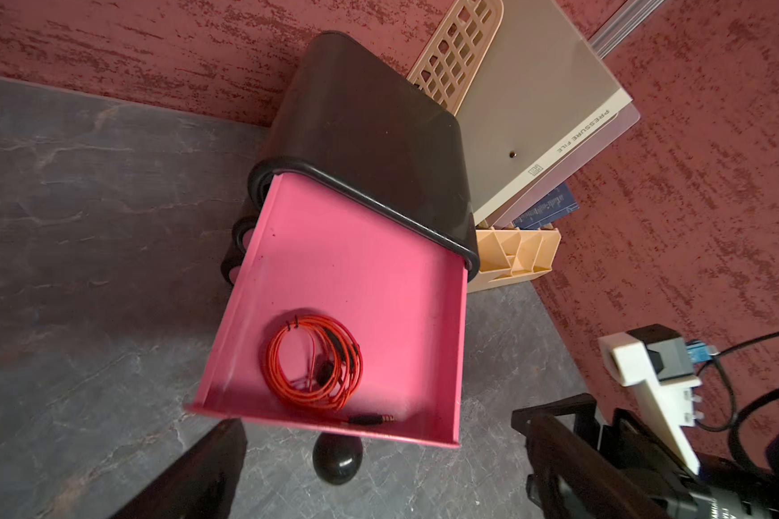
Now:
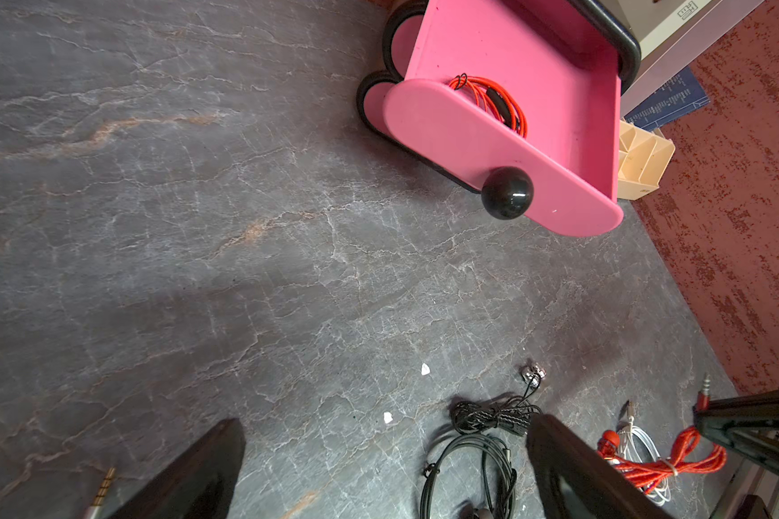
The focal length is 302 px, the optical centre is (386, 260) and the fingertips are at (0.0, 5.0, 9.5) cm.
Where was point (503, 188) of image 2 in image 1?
[329, 459]
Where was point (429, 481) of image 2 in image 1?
out of view
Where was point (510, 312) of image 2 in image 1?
[398, 469]
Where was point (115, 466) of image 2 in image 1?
out of view
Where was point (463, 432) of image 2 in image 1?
out of view
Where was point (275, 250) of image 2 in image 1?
[97, 509]
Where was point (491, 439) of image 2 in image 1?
out of view
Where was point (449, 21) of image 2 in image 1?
[287, 244]
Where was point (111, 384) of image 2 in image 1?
out of view
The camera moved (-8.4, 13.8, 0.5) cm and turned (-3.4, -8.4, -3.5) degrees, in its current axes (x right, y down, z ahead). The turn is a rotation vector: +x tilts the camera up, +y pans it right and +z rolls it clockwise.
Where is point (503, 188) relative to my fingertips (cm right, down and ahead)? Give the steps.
Match in image 1: (329, 459)
Lens distortion: small
With the camera's turn undone = (329, 459) rotated by (3.4, 8.4, 3.5) degrees = (364, 429)
Parallax in y = 429 - 188 = 241 px
Pixels from centre = 429 - 260 = 169 px
Depth = (focal length × move down - pixels from centre × move ahead) / parallax = (302 × 13.8 - 169 × 0.5) / 241 = (4167.6 - 84.5) / 241 = 4083.1 / 241 = 16.9 cm
Right of the camera ≈ 6.6 cm
Down from the camera ≈ -3.8 cm
From the fingertips = (right, down, depth) - fingertips = (6.6, -3.8, 16.9) - (0.0, 5.0, 9.5) = (6.6, -8.8, 7.4) cm
Between the fingers? no
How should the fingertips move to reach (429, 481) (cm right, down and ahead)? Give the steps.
Match in image 1: out of view, so can't triangulate
Depth by eye ≈ 20.8 cm
Right of the camera ≈ 2.9 cm
Down from the camera ≈ 14.3 cm
From the fingertips = (right, down, depth) - fingertips = (2.9, 14.3, 20.8) - (0.0, 5.0, 9.5) = (2.9, 9.3, 11.3) cm
Between the fingers? no
